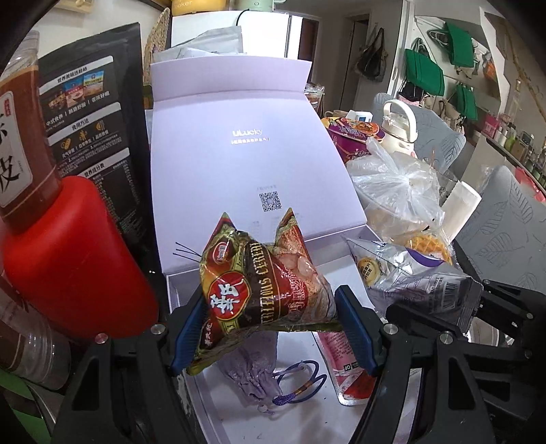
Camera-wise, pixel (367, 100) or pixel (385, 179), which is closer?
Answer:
pixel (385, 179)
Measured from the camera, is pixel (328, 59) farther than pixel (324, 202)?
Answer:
yep
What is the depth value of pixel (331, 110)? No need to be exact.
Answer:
268 cm
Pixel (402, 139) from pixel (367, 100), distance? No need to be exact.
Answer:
190 cm
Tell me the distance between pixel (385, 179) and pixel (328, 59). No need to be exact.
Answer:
331 cm
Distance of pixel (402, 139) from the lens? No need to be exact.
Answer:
33 cm
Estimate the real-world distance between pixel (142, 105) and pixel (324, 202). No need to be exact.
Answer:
22 cm
